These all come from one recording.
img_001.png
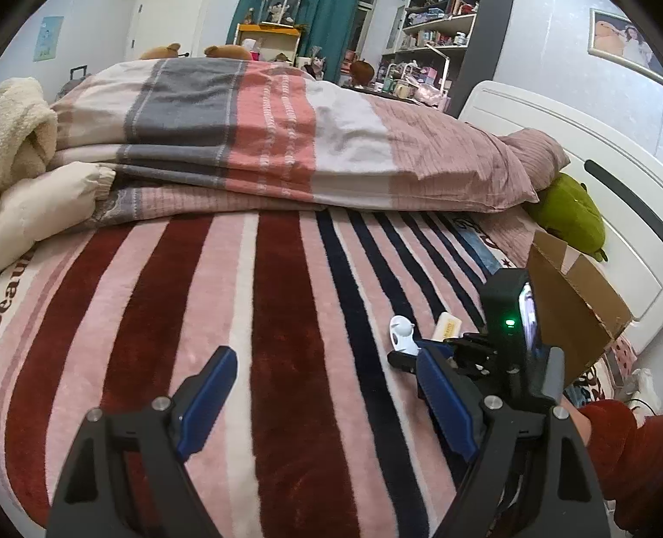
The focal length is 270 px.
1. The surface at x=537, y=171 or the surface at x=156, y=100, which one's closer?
the surface at x=156, y=100
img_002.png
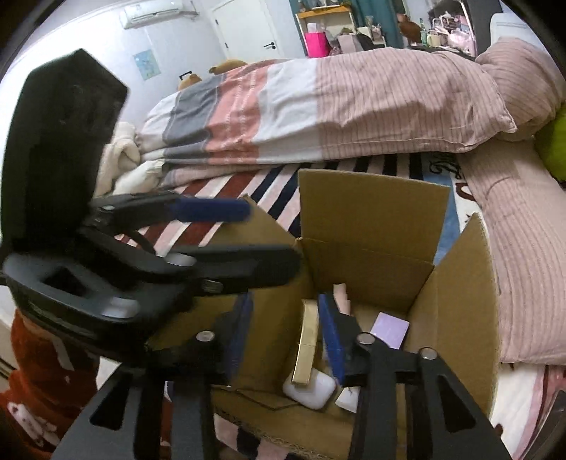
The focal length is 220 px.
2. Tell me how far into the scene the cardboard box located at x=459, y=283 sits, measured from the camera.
10.8 cm
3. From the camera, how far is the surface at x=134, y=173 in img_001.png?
32.8 cm
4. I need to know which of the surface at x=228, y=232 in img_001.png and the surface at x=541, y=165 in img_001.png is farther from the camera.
the surface at x=541, y=165 in img_001.png
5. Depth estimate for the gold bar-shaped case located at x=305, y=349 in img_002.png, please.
20.9 cm
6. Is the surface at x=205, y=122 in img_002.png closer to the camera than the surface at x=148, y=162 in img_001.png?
no
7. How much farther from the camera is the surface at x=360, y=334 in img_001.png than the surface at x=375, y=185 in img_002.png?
14.2 cm
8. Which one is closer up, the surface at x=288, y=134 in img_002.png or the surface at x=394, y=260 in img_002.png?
the surface at x=394, y=260 in img_002.png
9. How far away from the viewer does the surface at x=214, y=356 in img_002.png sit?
6.6 cm
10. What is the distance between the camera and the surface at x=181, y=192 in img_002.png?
60.8 cm
